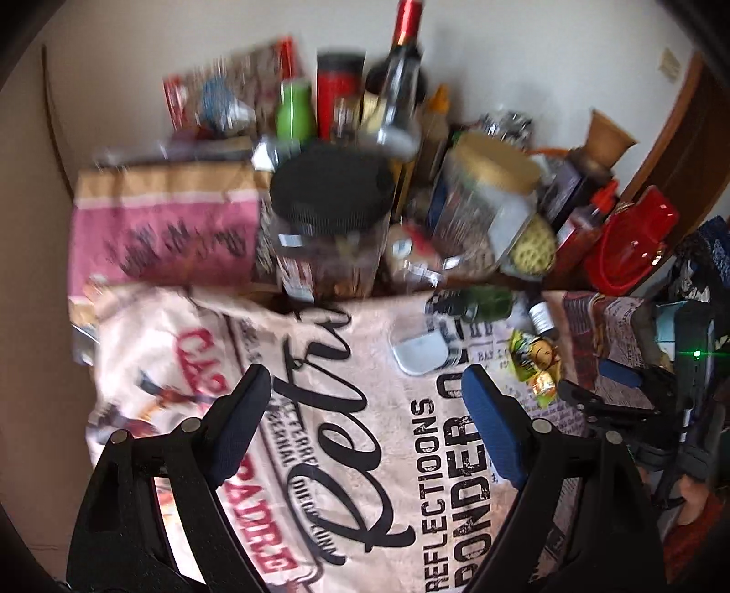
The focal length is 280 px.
How wide does the hand have to open to take the black-lidded jar?
8.1 centimetres
What's the distance to the black-lidded jar from the camera position?
17.2 centimetres
